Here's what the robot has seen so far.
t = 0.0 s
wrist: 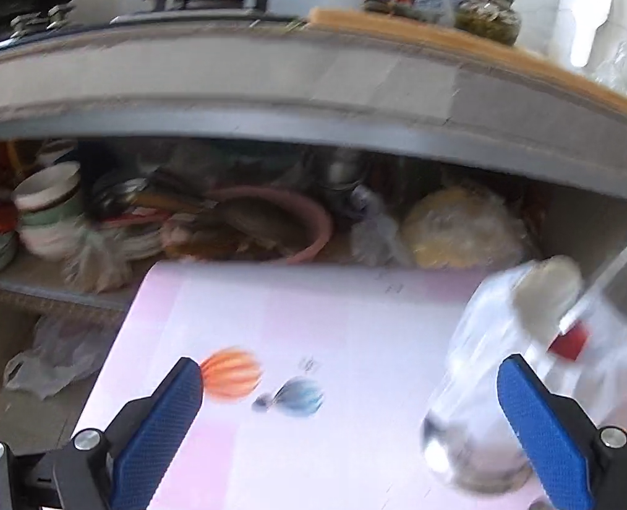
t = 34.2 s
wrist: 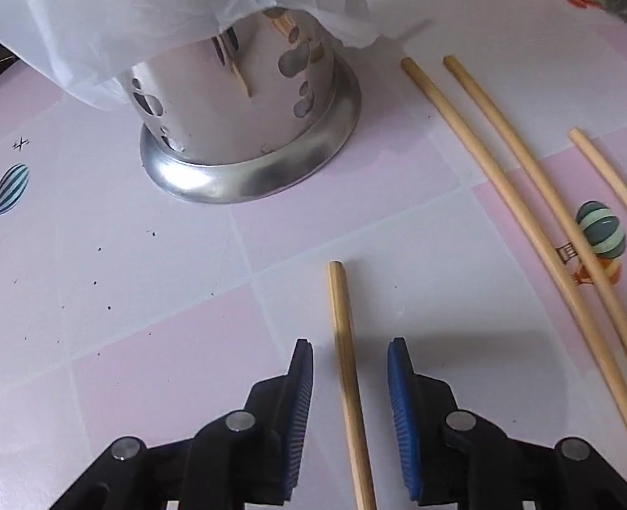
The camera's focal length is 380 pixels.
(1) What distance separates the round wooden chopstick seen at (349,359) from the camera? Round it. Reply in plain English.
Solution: The round wooden chopstick seen at (349,359) is at a depth of 13 cm.
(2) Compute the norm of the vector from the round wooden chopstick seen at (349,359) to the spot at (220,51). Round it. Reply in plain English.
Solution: The distance from the round wooden chopstick seen at (349,359) to the spot at (220,51) is 11 cm.
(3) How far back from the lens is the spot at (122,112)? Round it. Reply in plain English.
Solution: The picture puts the spot at (122,112) at a depth of 20 cm.
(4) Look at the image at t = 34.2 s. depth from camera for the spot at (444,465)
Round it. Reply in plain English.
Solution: The spot at (444,465) lies at roughly 7 cm from the camera.
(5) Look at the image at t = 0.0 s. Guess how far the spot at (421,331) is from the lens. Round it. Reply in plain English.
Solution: From where the picture was taken, the spot at (421,331) is about 42 cm away.
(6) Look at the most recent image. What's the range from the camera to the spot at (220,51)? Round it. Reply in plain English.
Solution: From where the picture was taken, the spot at (220,51) is about 11 cm away.
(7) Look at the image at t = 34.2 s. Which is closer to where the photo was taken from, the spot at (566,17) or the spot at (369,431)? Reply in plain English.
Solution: Measured from the camera, the closer of the spot at (566,17) and the spot at (369,431) is the spot at (369,431).
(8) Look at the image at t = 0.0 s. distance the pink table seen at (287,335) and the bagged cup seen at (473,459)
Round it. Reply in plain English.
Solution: The Euclidean distance from the pink table seen at (287,335) to the bagged cup seen at (473,459) measures 23 cm.
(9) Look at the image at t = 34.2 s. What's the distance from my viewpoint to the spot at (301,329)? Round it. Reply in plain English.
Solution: Along the camera's viewing axis, the spot at (301,329) is 14 cm out.
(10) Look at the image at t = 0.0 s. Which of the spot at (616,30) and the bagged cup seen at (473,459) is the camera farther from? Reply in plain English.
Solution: Of the pair the spot at (616,30) and the bagged cup seen at (473,459), the one farther out is the spot at (616,30).
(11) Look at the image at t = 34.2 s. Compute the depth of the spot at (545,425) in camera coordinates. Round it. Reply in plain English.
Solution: The depth at the spot at (545,425) is 11 cm.
